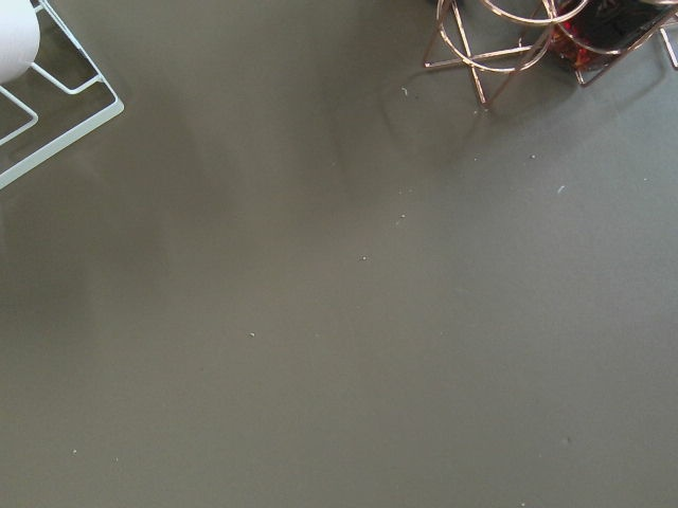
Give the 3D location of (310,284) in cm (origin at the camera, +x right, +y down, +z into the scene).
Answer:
(-2.2, 2.1, 37.7)

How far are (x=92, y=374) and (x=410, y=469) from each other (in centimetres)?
24.2

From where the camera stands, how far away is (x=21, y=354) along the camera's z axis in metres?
0.355

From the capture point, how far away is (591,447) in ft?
1.227

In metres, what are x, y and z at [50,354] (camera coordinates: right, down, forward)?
(-0.210, 0.070, 0.356)

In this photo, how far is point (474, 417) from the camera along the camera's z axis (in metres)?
0.371

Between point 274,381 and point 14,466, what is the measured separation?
7.48 inches

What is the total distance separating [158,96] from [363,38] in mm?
174

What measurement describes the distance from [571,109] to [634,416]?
25.2 cm

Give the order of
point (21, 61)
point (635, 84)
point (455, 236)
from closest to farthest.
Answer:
1. point (21, 61)
2. point (455, 236)
3. point (635, 84)

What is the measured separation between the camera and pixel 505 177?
1.316 ft

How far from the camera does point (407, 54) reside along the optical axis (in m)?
0.411

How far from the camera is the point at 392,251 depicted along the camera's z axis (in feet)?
1.265

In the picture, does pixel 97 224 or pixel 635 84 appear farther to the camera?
pixel 635 84

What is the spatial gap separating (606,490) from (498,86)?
12.99 inches

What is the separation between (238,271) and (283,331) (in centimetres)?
5.7

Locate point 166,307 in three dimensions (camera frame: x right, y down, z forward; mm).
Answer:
(-129, 38, 367)

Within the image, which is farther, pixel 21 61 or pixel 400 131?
pixel 400 131

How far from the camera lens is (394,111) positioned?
40.3cm

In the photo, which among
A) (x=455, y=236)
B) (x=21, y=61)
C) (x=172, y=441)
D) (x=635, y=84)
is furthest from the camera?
(x=635, y=84)

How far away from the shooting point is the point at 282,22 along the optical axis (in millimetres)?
407

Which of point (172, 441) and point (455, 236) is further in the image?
point (455, 236)

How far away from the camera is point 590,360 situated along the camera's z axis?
38.3 cm
